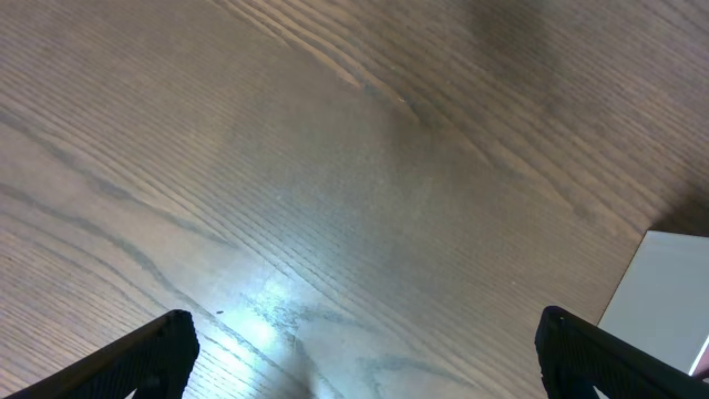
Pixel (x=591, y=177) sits 32.3 centimetres from the camera.
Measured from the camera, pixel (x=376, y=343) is 32.4 centimetres away.
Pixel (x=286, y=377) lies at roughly 32.4 centimetres from the camera.
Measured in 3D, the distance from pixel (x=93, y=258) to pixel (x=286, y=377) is 20.5 centimetres.
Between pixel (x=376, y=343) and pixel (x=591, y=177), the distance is 24.5 centimetres.
